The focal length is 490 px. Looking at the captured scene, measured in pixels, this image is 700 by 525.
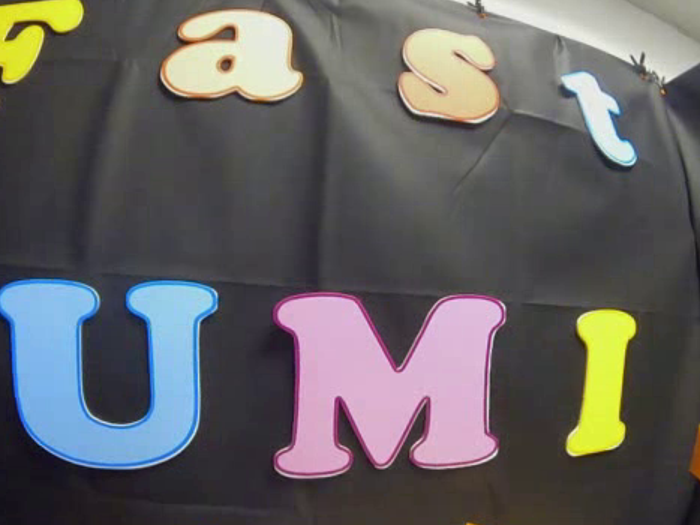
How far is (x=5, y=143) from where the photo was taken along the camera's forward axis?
2.021 ft

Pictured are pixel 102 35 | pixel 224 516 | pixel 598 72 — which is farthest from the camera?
pixel 598 72

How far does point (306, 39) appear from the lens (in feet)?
2.590

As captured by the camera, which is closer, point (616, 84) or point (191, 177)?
point (191, 177)

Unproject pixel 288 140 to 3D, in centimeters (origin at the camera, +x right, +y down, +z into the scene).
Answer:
(-9.7, -22.4, 74.4)

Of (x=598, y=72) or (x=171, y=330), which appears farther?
(x=598, y=72)

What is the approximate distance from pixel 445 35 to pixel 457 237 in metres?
0.483

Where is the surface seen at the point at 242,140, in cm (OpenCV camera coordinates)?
(-16.9, -22.3, 72.6)

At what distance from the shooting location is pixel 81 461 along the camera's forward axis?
1.860 ft

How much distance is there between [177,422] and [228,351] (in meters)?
0.140

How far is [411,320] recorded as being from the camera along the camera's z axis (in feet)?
2.370

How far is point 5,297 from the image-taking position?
0.575m

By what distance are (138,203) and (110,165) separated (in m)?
0.086

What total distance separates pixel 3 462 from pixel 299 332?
539 millimetres

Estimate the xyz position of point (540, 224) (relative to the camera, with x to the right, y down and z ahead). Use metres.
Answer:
(0.334, -0.081, 0.795)

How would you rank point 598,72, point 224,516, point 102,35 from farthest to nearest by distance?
point 598,72, point 102,35, point 224,516

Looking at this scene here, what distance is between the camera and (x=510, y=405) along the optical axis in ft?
2.381

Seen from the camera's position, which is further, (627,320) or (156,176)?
(627,320)

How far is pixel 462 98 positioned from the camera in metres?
0.824

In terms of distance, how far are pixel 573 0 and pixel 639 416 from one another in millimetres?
1272

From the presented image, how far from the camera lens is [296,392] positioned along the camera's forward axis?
0.667 m

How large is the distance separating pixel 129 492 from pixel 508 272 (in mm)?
722

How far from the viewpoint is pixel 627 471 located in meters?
0.744
